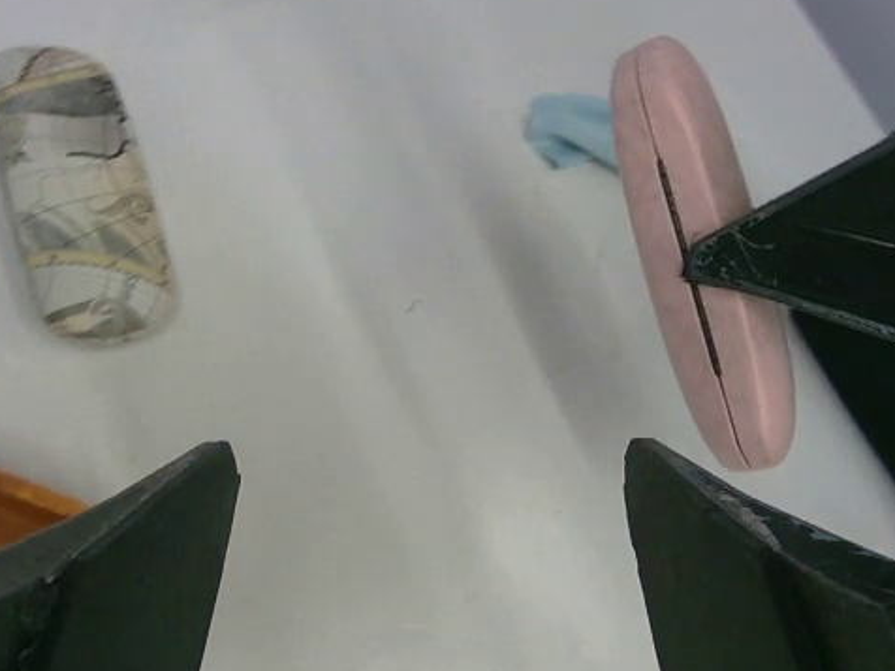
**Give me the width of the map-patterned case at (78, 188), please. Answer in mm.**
61 mm

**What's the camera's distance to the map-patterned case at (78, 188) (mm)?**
328 mm

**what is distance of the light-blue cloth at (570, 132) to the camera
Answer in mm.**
493 mm

